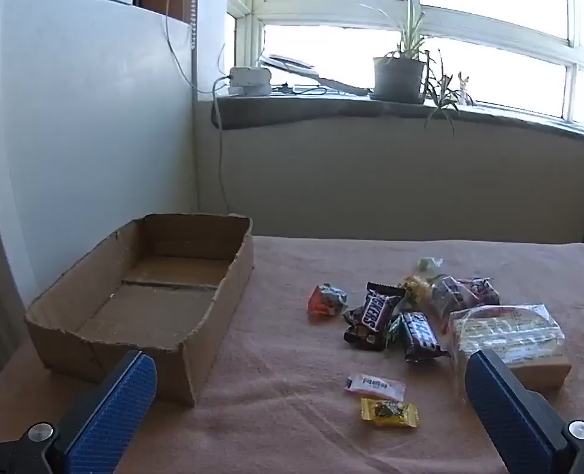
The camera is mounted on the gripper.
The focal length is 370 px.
Could you figure out which of the bagged sandwich at (511, 336) and the dark candy bar at (418, 336) is farther away?

Between the bagged sandwich at (511, 336) and the dark candy bar at (418, 336), the greater distance from the camera belongs to the dark candy bar.

Which object lies further away from the lens, the white packet at (374, 385) or the empty cardboard box at (152, 303)?

Looking at the white packet at (374, 385) and the empty cardboard box at (152, 303), the one further back is the empty cardboard box.

Order the spot at (428, 7) and the spot at (315, 323) by distance to the camera: which is closest?

Between the spot at (428, 7) and the spot at (315, 323), the one more in the foreground is the spot at (315, 323).

How far off is the potted plant at (400, 73) from whoever took this picture in cm? No need to be exact.

In this image, the depth of the potted plant at (400, 73) is roughly 81 cm.

whether the spot at (296, 119) is farther from the viewer than the yellow candy at (389, 414)

yes

Looking from the camera, how much further away is the spot at (169, 39) than the spot at (273, 435) in cm? No need to be exact.

Behind the spot at (273, 435), at a greater camera distance, sits the spot at (169, 39), by 43 cm.

Give me the depth of the spot at (499, 289). Give it in cm. No need to be exact.

The spot at (499, 289) is at a depth of 41 cm.

